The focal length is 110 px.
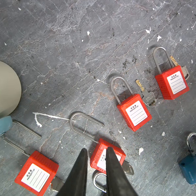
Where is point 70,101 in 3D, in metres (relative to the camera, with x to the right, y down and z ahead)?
(-0.046, 0.004, 0.185)

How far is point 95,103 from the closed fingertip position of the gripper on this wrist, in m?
0.102

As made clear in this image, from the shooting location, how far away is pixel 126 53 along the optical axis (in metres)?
0.196

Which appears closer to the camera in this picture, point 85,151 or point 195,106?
point 85,151

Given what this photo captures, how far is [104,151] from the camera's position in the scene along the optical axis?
17.4cm

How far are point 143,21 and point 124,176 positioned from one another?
0.230 metres

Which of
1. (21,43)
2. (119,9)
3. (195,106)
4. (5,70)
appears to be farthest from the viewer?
(195,106)

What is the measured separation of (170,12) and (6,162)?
378 mm

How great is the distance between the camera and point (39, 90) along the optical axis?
6.98 inches

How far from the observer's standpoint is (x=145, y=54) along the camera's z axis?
202mm

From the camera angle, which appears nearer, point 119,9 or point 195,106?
point 119,9

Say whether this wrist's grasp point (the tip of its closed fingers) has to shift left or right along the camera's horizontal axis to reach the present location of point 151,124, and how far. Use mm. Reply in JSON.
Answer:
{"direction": "right", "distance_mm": 100}

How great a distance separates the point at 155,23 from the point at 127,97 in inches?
5.60

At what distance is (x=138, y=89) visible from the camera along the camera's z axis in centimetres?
20.1

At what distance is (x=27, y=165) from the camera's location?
0.521 feet

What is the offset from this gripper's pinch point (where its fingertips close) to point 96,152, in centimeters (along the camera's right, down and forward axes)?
(0.0, 3.1, 7.7)

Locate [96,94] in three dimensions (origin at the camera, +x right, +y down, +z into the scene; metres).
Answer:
(-0.002, -0.006, 0.191)

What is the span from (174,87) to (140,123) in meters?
0.084

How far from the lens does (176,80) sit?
18.9 centimetres

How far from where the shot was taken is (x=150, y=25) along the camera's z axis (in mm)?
201

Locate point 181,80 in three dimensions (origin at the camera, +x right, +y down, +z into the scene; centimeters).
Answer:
(14.5, -2.9, 19.0)

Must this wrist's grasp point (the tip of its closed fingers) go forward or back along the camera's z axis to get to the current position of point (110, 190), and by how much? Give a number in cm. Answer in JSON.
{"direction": "back", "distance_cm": 3.0}

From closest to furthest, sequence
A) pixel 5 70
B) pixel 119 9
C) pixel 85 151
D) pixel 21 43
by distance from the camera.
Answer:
pixel 85 151 < pixel 5 70 < pixel 21 43 < pixel 119 9

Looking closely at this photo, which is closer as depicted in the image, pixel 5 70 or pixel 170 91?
pixel 5 70

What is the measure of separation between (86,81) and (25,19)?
135mm

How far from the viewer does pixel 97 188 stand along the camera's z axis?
19.4 centimetres

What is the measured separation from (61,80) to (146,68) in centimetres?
15.3
